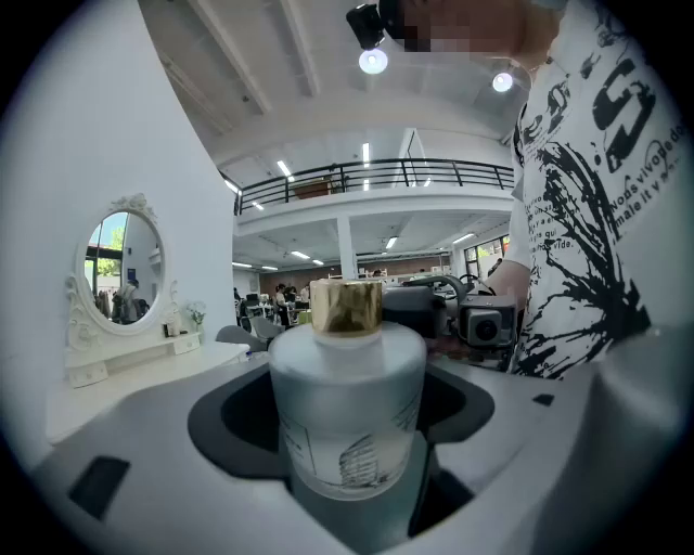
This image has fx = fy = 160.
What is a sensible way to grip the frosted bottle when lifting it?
gently around its body, keeping it upright

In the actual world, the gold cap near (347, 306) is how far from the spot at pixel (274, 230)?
roughly 3.73 m

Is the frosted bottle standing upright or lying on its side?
standing upright

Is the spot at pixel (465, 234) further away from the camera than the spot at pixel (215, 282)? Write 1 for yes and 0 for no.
1

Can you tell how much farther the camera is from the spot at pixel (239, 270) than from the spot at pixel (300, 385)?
roughly 5.70 m

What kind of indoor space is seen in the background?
an open office with an upper balcony

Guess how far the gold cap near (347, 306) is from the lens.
roughly 0.08 m

